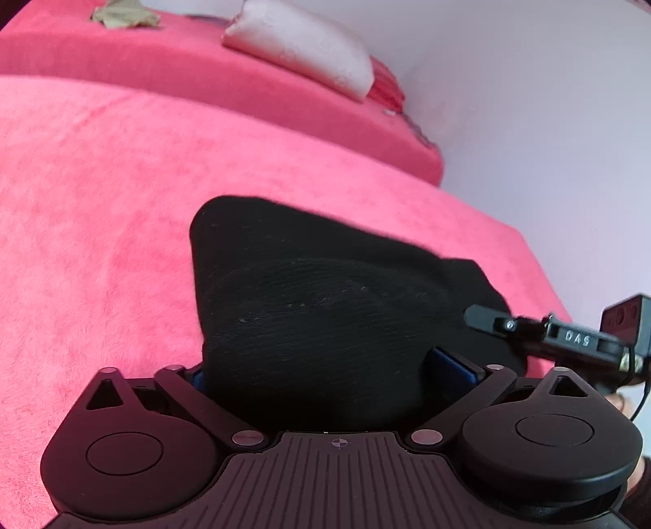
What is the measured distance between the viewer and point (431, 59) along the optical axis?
1248mm

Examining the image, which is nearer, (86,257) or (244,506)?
(244,506)

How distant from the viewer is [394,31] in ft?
3.855

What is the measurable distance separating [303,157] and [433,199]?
0.915ft

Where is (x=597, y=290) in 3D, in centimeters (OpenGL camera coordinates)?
(80.9, -3.6, -68.5)

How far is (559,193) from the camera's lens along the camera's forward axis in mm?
799

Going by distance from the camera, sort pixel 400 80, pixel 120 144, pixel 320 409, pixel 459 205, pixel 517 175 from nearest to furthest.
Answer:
pixel 320 409
pixel 120 144
pixel 459 205
pixel 517 175
pixel 400 80

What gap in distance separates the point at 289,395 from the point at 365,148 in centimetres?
96.8

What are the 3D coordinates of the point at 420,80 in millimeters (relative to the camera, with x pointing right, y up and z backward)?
(441, 1037, -1312)

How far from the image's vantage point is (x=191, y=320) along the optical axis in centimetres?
16.4

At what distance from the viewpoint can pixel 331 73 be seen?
0.799 m

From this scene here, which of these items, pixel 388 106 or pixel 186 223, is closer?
pixel 186 223

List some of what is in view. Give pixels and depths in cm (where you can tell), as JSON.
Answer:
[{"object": "black pants", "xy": [326, 301]}, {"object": "pink bed", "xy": [94, 212], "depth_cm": 15.6}]

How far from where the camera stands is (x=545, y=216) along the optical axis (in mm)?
840

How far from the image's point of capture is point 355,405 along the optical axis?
106 mm

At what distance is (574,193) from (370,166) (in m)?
0.798

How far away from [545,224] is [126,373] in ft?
3.626

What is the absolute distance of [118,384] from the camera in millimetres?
74
